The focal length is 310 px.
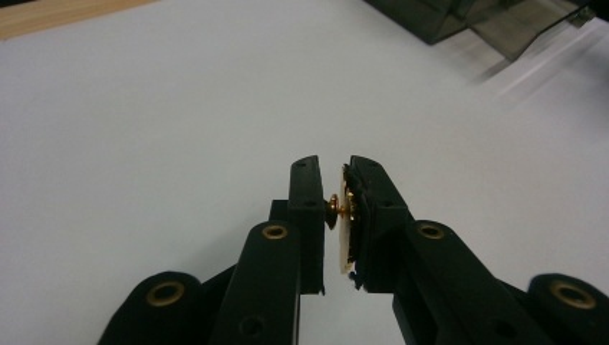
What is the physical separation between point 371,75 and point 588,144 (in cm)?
20.1

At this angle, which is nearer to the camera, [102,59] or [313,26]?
[102,59]

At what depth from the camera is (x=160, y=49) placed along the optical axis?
0.286 metres

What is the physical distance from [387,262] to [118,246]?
0.167 metres

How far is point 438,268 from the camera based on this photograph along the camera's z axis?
6.1cm

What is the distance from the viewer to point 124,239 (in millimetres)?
184

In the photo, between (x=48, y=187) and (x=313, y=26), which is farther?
(x=313, y=26)

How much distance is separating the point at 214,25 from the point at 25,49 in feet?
0.536

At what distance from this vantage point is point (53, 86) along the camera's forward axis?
247 millimetres

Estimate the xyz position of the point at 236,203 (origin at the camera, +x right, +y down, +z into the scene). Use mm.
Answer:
(-45, 20, 205)

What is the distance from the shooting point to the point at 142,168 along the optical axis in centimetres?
21.3

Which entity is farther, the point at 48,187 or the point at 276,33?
the point at 276,33

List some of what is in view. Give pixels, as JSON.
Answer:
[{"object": "small brass-coloured stud", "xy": [338, 206]}]

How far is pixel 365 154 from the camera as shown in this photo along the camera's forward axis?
24.0 centimetres

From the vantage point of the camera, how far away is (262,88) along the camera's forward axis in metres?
0.270

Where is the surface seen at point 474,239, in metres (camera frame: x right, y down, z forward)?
(0.114, 0.044, 0.208)

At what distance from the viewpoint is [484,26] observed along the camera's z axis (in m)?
0.288

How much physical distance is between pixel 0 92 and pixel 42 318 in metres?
0.186
